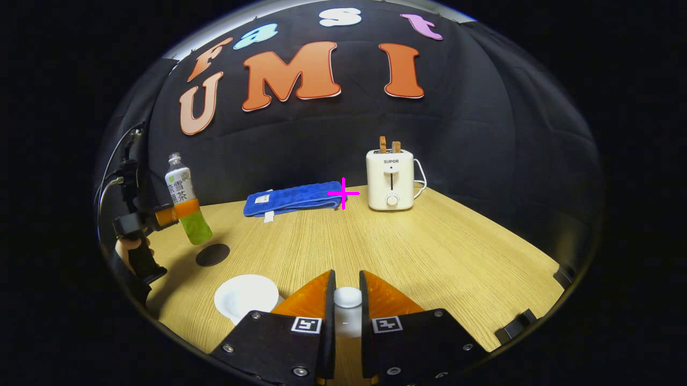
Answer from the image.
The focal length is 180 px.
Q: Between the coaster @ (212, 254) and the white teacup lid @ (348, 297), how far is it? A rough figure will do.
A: 14 in.
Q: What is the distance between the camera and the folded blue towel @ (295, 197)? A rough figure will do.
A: 24 in.
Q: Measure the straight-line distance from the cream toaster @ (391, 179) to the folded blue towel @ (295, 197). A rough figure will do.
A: 14 in.
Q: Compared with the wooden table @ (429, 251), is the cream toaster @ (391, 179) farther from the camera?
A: Yes.
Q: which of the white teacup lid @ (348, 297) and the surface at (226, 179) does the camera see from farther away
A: The surface at (226, 179).
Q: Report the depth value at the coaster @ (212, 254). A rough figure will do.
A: 11 in.
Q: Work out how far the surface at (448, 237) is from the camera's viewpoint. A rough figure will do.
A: 11 in.
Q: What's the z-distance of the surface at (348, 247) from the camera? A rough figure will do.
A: 12 in.
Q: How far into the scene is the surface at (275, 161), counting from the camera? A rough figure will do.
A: 25 in.
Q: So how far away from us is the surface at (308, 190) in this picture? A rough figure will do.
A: 27 in.
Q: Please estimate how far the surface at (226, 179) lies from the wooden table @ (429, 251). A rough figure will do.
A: 32 in.
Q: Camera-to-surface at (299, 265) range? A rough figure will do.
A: 11 in.
